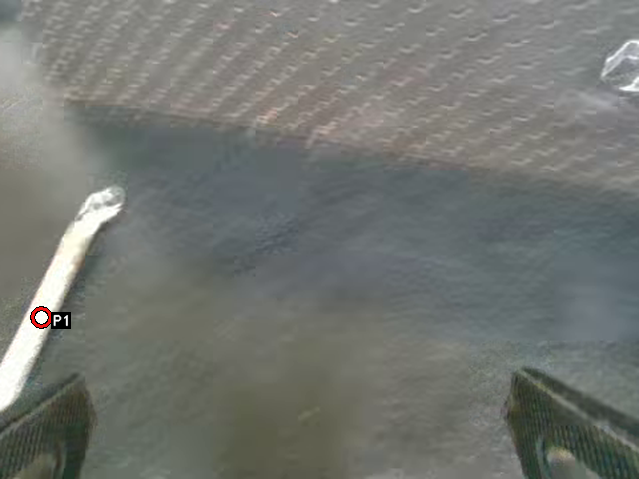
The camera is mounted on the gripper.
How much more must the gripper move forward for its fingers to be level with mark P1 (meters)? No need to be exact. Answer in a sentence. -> Ignoring sideways offset, mark P1 is ahead of the fingertips along the gripper's pointing direction by 0.16 m.
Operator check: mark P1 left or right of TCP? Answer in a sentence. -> To bring the tool in line with mark P1, nudge it left.
